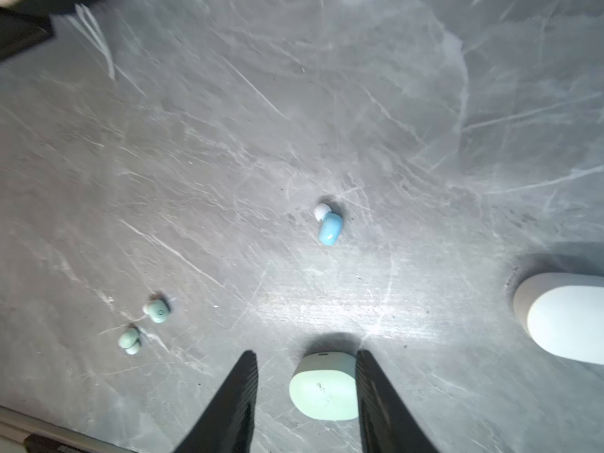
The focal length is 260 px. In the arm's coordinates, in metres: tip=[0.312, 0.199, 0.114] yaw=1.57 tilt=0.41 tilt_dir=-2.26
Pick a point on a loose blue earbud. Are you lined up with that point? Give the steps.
Loose blue earbud: at (331, 229)
Going straight down, the gripper lands at: (347, 259)
Offset right in the picture ≈ -0.010 m
Offset up in the picture ≈ 0.025 m
Picture right, in the arm's axes = (cos(yaw), sin(yaw)) = (cos(1.57), sin(1.57)) = (0.001, 1.000)
Picture up, in the arm's axes = (-sin(yaw), cos(yaw)) = (-1.000, 0.001)
Move = offset right × picture right + offset up × picture up = -0.010 × (0.001, 1.000) + 0.025 × (-1.000, 0.001) = (-0.025, -0.010) m
Target = tip + move = (0.312, 0.199) + (-0.025, -0.010) = (0.287, 0.189) m
Distance to move = √((-0.025)² + (-0.010)²) = 0.027 m
Lined up (within 0.02 m)? 0.027 ≥ 0.02, so no
